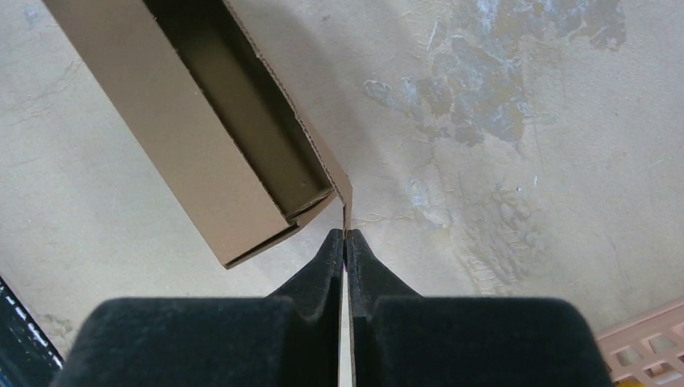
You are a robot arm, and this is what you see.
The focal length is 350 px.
Query: Need depth of the spot at pixel x=135, y=159 from the camera. Give it in cm.
Result: 28.0cm
Query: please estimate depth for the spot at pixel x=514, y=90
Give it in cm.
Result: 23.6cm
Query: I'm trying to figure out how much farther back the spot at pixel x=585, y=283 is than the spot at pixel x=114, y=55. Any idea, in cm?
Result: 8.4cm
Query: Depth of the spot at pixel x=337, y=137 from the viewer, in cm?
Result: 25.7cm
Query: how far away is the spot at pixel x=657, y=341 from the camera in this shot
Give it in cm.
Result: 23.0cm
Query: Judge whether the spot at pixel x=604, y=31 lies more than 10cm away from the camera.
Result: yes
Query: Report the point-to-point distance between the spot at pixel x=114, y=55 and the spot at pixel x=514, y=90. Give it in cm.
Result: 23.6cm
